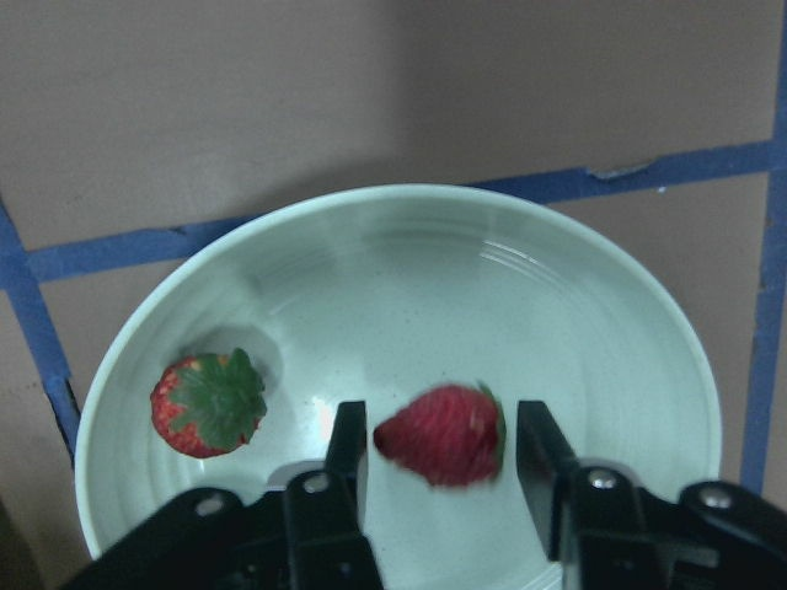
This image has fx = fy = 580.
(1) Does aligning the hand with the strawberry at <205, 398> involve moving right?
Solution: No.
